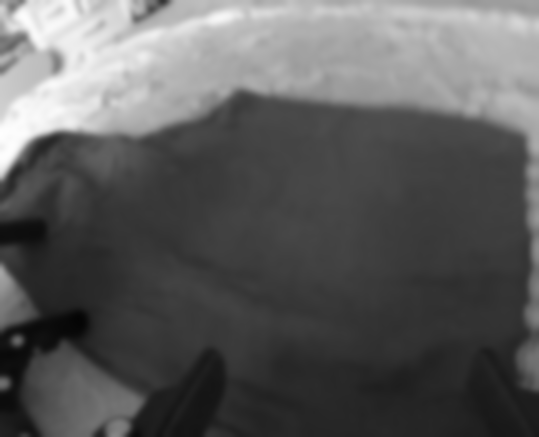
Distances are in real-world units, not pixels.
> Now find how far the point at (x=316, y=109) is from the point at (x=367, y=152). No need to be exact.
Around 7cm.
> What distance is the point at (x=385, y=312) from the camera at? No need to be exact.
Around 14cm.
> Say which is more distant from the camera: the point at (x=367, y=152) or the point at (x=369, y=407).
The point at (x=367, y=152).
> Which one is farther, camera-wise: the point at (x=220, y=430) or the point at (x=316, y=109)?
The point at (x=316, y=109).
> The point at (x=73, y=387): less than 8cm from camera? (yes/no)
No.
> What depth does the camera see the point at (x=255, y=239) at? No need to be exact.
Around 19cm.
